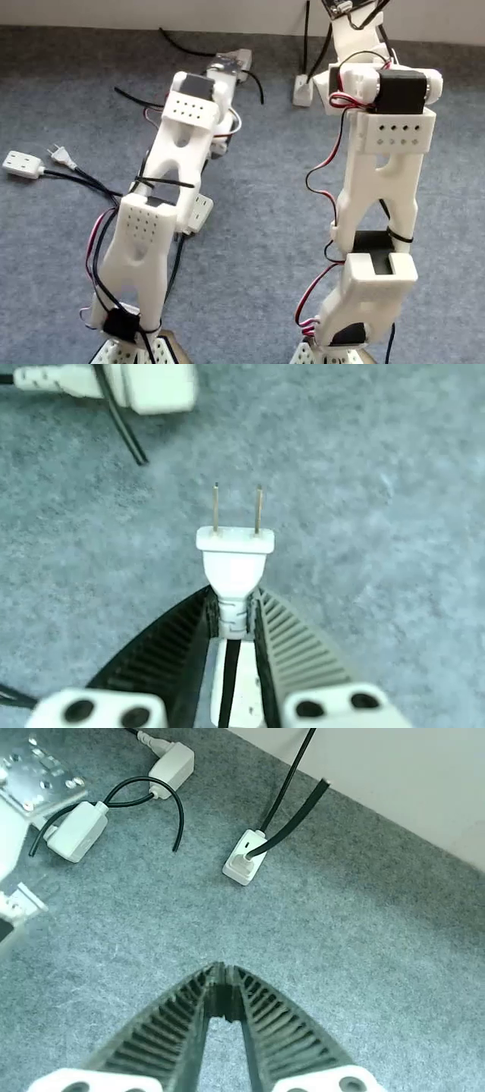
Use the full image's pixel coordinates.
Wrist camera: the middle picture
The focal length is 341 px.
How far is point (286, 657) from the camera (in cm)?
9.3
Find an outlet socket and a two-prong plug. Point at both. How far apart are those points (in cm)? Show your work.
Outlet socket: pixel (155, 387), depth ≈ 10.8 cm
Two-prong plug: pixel (236, 550), depth ≈ 10.9 cm
Offset in the image plane ≈ 5.7 cm
Depth offset = 10.9 - 10.8 = 0.1 cm
Straight-line distance = sqrt(offset in the image plane^2 + depth offset^2) = sqrt(5.7^2 + 0.1^2) = 5.7 cm
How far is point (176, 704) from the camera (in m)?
0.079
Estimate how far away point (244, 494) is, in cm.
15.3
